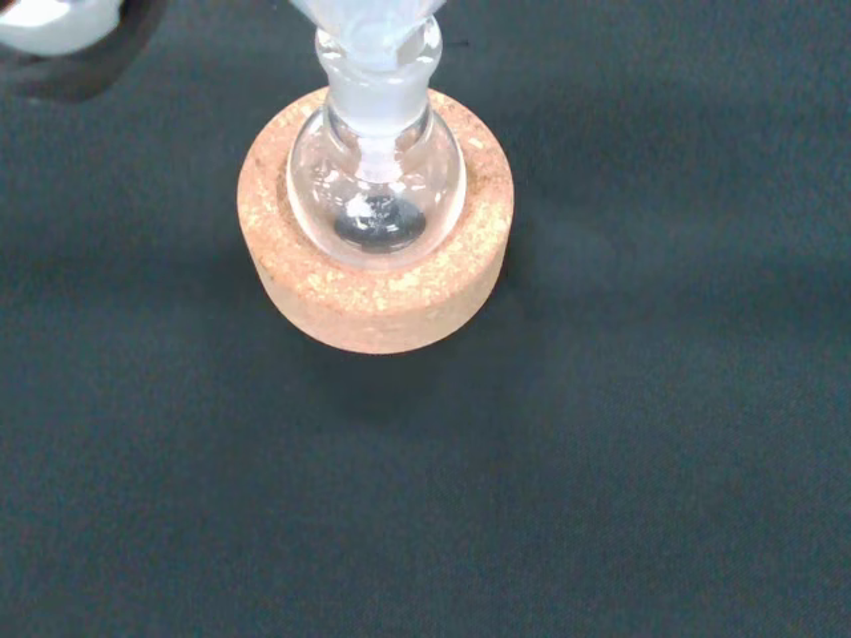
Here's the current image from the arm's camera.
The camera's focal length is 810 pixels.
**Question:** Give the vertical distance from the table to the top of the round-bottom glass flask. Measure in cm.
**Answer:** Approximately 8.4 cm

